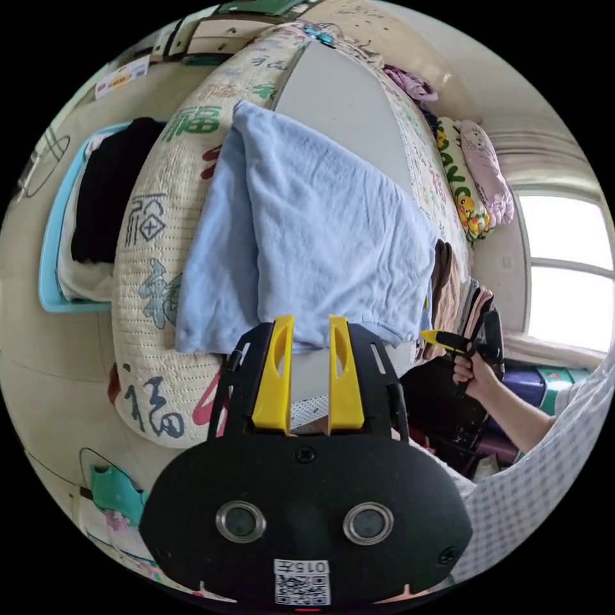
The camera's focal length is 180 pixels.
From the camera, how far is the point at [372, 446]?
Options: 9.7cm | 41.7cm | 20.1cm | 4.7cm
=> 4.7cm
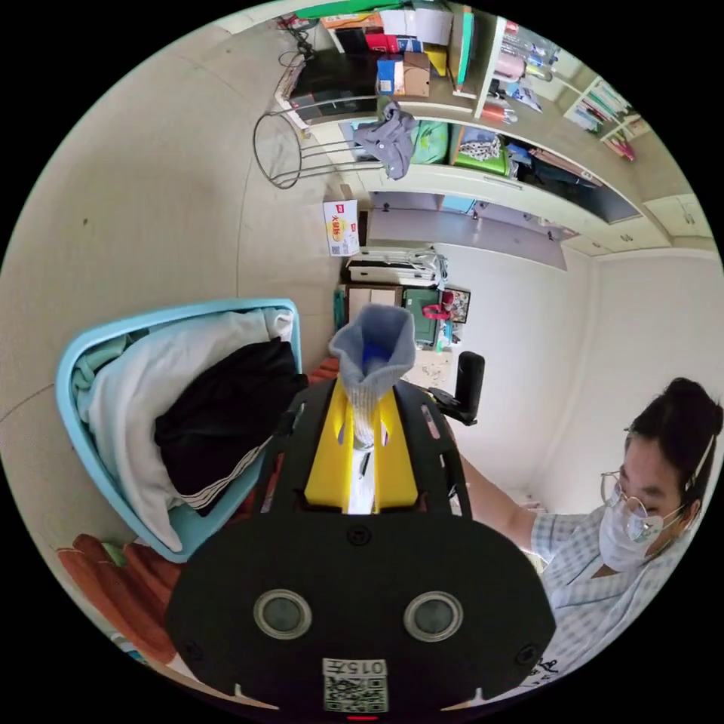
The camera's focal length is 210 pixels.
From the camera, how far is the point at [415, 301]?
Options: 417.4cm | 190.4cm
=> 190.4cm
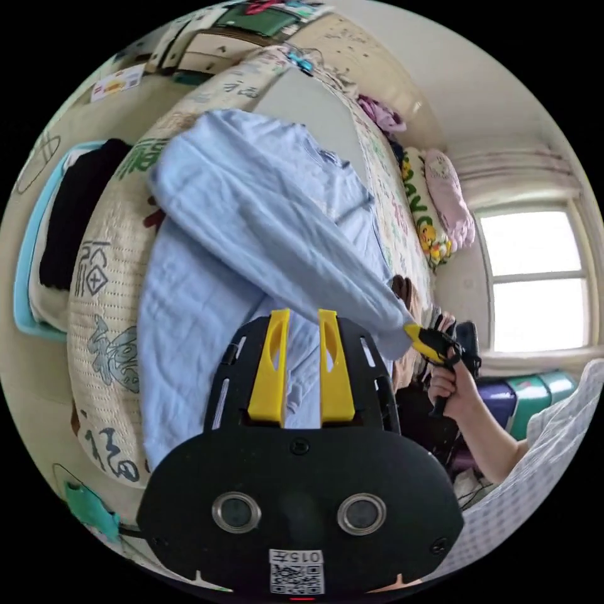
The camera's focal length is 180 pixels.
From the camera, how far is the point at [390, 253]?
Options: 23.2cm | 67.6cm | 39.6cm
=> 67.6cm
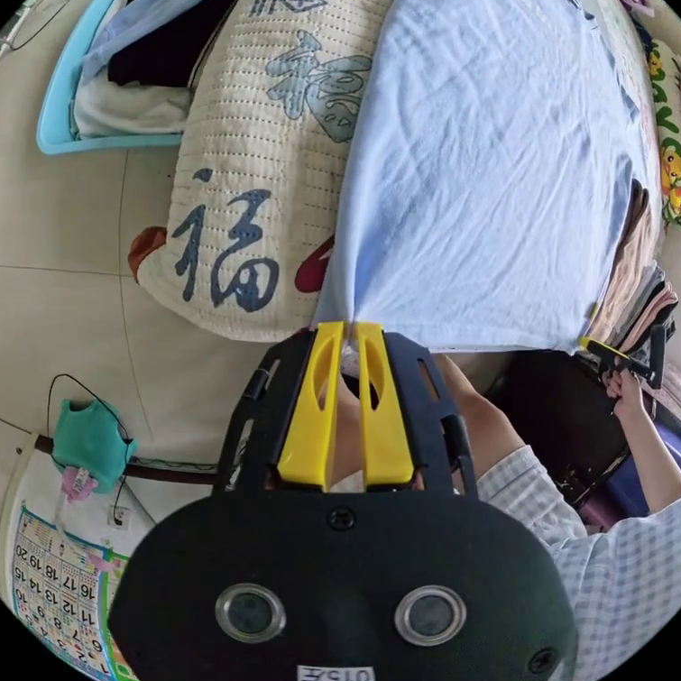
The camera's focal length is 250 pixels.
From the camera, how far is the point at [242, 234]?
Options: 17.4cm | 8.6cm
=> 17.4cm
